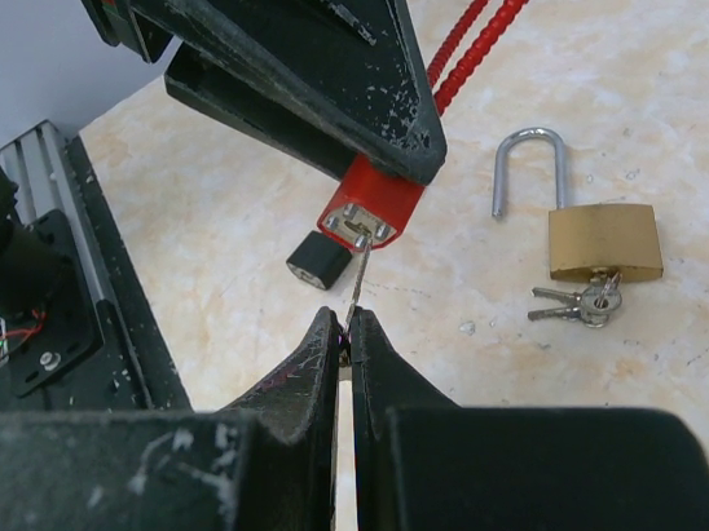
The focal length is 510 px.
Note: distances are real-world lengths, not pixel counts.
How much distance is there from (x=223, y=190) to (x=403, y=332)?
0.736ft

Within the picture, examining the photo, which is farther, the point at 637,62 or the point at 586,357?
the point at 637,62

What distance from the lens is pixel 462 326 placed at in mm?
296

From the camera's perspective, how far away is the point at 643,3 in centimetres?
39.7

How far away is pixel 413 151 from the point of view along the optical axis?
124 millimetres

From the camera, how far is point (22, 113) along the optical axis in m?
0.622

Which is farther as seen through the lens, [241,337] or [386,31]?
[241,337]

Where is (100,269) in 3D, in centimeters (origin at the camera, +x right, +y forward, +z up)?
(-22.2, 44.4, -0.3)

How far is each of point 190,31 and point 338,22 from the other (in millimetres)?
34

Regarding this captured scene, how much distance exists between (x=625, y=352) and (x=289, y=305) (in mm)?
205

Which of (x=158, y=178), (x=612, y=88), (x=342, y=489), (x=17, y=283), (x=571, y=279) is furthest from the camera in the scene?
(x=158, y=178)

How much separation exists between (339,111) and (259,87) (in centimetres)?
1.9

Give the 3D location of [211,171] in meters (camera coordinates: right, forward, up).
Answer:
(-0.131, 0.464, 0.087)

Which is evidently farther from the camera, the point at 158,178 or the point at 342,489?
the point at 158,178

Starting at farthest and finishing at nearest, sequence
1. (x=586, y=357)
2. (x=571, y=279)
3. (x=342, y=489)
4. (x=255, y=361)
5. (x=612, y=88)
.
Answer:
1. (x=612, y=88)
2. (x=255, y=361)
3. (x=571, y=279)
4. (x=586, y=357)
5. (x=342, y=489)

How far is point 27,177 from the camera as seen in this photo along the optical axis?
575 mm

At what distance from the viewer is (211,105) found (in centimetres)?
15.3

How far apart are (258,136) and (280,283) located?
208 mm

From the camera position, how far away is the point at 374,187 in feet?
0.421

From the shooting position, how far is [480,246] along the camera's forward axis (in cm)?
32.2

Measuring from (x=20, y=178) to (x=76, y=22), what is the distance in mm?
196

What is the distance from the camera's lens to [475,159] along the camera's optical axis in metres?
0.364

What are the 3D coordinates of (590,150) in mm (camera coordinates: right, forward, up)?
(159, 334, 77)
